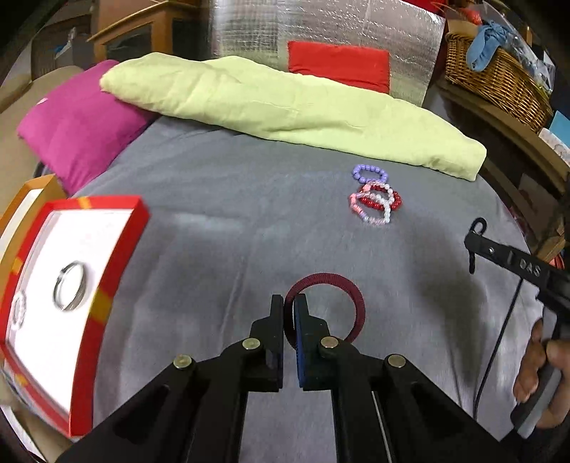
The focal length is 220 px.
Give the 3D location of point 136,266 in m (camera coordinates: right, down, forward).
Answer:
(-0.150, 0.023, 0.185)

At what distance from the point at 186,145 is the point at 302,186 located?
0.231 m

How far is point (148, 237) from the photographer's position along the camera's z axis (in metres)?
0.209

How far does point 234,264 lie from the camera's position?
7.89 inches

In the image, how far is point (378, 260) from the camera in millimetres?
213

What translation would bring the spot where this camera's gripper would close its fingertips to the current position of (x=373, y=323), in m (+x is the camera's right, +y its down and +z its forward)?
(0.077, 0.034, 0.040)

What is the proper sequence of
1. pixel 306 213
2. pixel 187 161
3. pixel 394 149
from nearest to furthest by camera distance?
pixel 306 213
pixel 187 161
pixel 394 149

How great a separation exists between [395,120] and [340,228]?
325mm

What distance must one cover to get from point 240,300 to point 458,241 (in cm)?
30.3

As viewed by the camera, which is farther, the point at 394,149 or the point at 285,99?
the point at 394,149

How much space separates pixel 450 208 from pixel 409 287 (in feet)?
0.699

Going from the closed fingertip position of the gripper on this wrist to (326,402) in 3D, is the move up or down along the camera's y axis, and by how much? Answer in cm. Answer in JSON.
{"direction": "down", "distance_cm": 8.3}

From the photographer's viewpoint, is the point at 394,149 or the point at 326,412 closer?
the point at 326,412

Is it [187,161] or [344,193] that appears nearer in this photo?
[344,193]

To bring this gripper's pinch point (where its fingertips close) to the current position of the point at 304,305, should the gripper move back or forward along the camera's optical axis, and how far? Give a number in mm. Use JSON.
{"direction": "back", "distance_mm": 23}

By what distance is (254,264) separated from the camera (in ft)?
0.665

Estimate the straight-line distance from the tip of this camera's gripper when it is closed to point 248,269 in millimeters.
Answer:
76

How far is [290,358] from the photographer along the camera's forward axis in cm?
15.1

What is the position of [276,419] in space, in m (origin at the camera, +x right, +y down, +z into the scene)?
(-0.006, 0.126, 0.121)

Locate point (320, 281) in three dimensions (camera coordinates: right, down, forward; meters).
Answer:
(0.021, 0.021, 0.123)

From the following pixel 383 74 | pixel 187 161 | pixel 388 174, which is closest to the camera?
pixel 187 161

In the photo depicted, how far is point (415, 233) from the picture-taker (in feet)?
0.800

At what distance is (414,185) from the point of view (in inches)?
12.60

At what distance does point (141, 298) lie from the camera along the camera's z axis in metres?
0.165

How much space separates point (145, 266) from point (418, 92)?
108.5 cm

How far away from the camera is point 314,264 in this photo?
207mm

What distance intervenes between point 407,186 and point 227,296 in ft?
1.038
